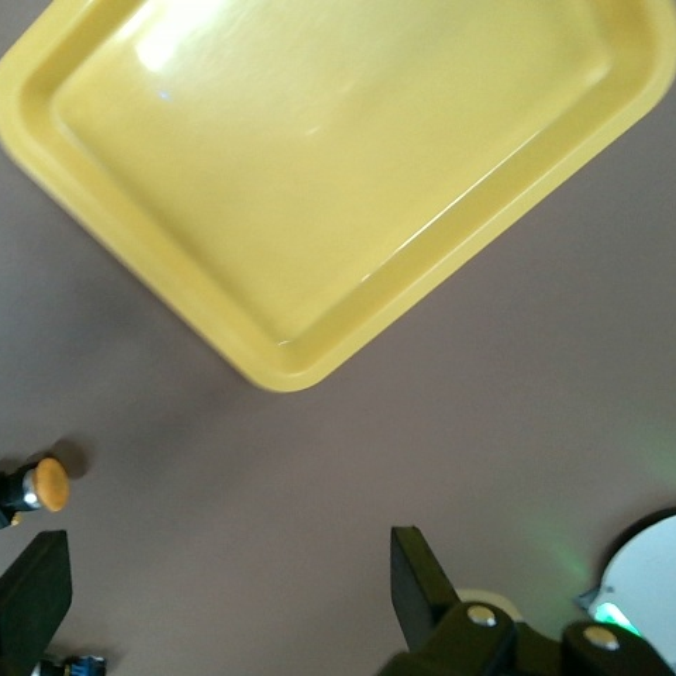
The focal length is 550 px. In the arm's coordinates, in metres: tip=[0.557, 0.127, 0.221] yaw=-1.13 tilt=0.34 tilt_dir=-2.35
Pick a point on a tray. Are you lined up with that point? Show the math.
Tray: pixel (293, 162)
Spot straight below the gripper: (207, 300)
Gap right in the picture ≈ 0.059 m
Gap up in the picture ≈ 0.081 m
Picture right, in the arm's axes = (cos(yaw), sin(yaw)) = (cos(-1.13), sin(-1.13)) = (0.427, -0.904)
Picture up, in the arm's axes = (-sin(yaw), cos(yaw)) = (0.904, 0.427)
Move = gap right * picture right + gap up * picture up = 0.059 * (0.427, -0.904) + 0.081 * (0.904, 0.427) = (0.098, -0.019) m
Target = tip + move = (0.557, 0.127) + (0.098, -0.019) = (0.655, 0.108) m
Length of the move = sqrt(0.098^2 + (-0.019)^2) = 0.100 m
Lined up (within 0.02 m)? 0.100 >= 0.02, so no
